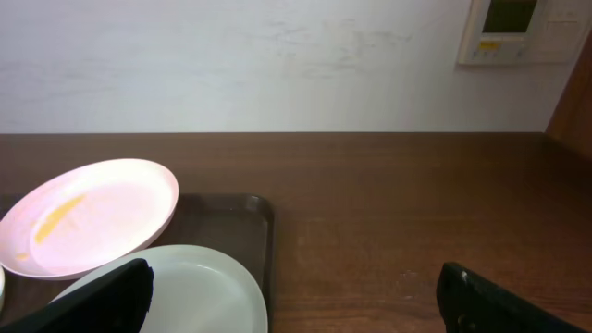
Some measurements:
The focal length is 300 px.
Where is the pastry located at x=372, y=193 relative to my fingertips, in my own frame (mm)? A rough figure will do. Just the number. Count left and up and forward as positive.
Not found.
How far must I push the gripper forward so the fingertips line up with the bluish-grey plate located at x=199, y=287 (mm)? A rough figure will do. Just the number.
137
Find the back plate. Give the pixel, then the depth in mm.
x=88, y=215, 373 millimeters
